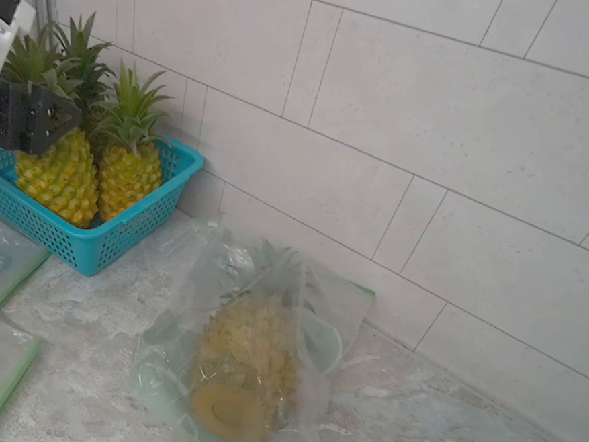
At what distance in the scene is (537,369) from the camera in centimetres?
61.2

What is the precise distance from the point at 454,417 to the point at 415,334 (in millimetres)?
103

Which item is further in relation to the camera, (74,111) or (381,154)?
(381,154)

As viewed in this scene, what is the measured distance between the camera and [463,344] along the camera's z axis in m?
0.638

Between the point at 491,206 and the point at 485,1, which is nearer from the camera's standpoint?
the point at 485,1

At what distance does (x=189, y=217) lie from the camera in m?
0.749

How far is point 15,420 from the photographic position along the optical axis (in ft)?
1.341

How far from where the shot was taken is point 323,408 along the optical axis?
53.8 cm

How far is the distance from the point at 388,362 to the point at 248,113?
35.1 cm

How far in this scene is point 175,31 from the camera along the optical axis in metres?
0.618

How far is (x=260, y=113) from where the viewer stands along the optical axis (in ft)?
2.022

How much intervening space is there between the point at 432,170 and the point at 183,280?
1.084 ft

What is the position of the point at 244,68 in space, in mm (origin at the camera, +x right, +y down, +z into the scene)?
(-69, -180, 600)

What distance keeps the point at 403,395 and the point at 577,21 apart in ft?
1.245

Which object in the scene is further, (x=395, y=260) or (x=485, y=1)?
(x=395, y=260)

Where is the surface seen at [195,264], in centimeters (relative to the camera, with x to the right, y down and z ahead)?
(-13.7, 5.7, 61.0)

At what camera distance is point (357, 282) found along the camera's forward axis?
66.5 cm

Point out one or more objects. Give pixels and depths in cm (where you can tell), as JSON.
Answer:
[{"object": "blue basket", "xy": [107, 241], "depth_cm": 54.9}, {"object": "clear zip-top bag", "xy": [332, 312]}, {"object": "pineapple", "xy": [58, 170], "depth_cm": 52.1}]
